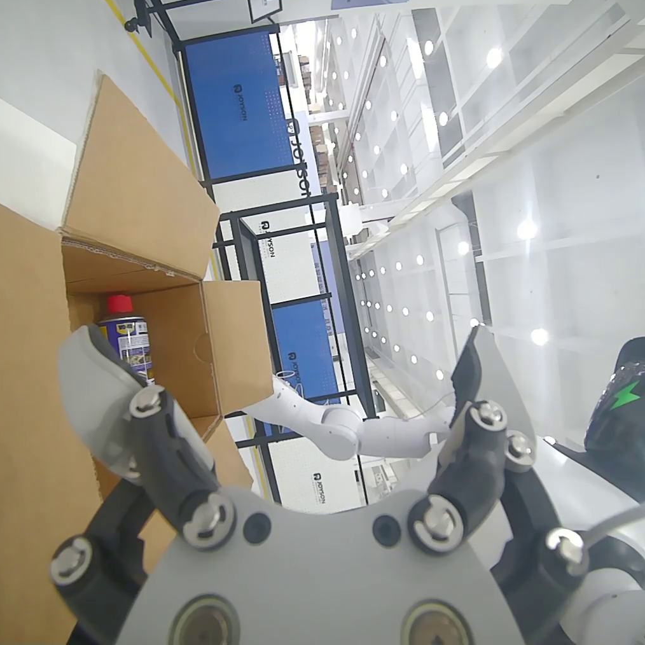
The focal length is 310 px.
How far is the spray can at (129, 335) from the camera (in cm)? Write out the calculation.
Physical span ≈ 12.2 cm
Opposite edges: (107, 301), (152, 370)
Apparent span = √((152 − 107)² + (370 − 301)²) = 82 px
Depth = focal length × physical span / apparent span = 310 × 12.2 / 82 = 46.1 cm
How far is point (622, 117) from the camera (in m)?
2.935
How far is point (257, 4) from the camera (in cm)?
238.9
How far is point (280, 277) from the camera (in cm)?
333.7
